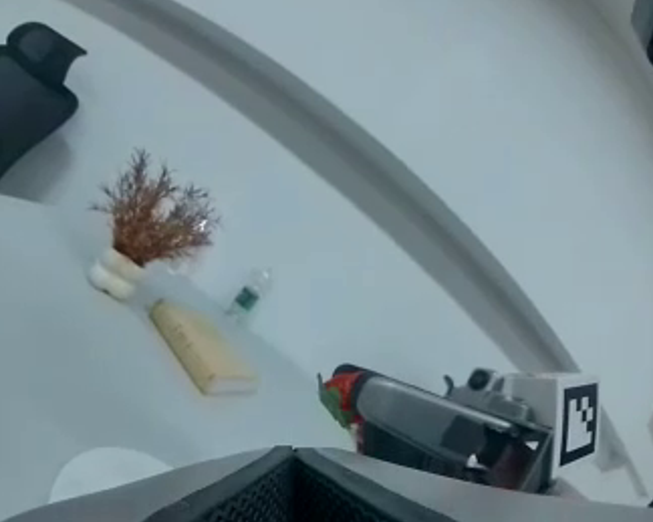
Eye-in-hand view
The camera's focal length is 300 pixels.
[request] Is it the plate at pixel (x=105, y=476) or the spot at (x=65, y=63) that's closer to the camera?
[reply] Looks like the plate at pixel (x=105, y=476).
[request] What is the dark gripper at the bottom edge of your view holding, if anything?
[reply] Nothing that can be seen
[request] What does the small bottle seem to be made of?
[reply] Clear plastic
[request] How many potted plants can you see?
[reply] There is one potted plant.
